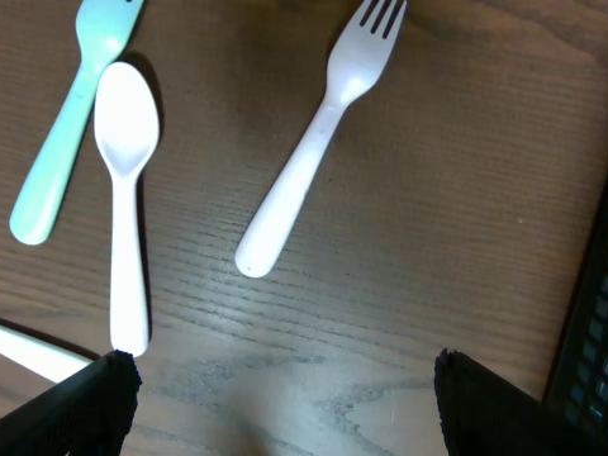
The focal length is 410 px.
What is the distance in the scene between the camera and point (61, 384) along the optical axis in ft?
0.24

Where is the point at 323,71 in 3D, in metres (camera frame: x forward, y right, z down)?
(0.207, 0.009, -0.078)

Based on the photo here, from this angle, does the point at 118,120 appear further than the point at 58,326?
No

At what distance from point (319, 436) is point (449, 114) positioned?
0.665 ft

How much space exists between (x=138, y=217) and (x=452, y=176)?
0.17m

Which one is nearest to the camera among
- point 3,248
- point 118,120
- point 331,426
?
point 118,120

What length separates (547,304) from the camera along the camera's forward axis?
24.0cm

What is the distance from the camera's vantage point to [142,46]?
0.660 ft

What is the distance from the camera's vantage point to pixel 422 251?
0.23 metres

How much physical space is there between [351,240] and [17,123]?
188mm

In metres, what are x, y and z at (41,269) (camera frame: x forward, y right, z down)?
(0.226, -0.150, 0.024)

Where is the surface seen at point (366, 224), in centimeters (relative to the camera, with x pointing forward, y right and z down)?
(22.6, 3.4, -0.2)

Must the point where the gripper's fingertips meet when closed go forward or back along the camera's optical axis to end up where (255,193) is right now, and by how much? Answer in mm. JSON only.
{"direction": "forward", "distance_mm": 125}

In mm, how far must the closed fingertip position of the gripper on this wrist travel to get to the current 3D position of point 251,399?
171

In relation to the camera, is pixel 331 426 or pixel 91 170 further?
pixel 331 426

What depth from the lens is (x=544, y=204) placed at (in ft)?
0.74

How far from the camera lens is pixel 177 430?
252 millimetres

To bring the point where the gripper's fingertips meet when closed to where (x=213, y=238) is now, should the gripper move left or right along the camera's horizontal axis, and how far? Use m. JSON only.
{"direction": "left", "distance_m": 0.044}

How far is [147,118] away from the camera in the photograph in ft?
0.66

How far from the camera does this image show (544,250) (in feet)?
0.76

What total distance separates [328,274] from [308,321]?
0.03m

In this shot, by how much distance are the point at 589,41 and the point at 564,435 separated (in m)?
0.22

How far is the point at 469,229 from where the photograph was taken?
0.748 feet

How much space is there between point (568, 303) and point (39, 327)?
30.7 cm

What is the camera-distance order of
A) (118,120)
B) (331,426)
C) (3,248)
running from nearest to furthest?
1. (118,120)
2. (3,248)
3. (331,426)

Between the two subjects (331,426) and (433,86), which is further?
(331,426)

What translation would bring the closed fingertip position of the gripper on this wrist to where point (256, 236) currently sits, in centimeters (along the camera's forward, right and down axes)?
(12.6, -2.0, -2.9)
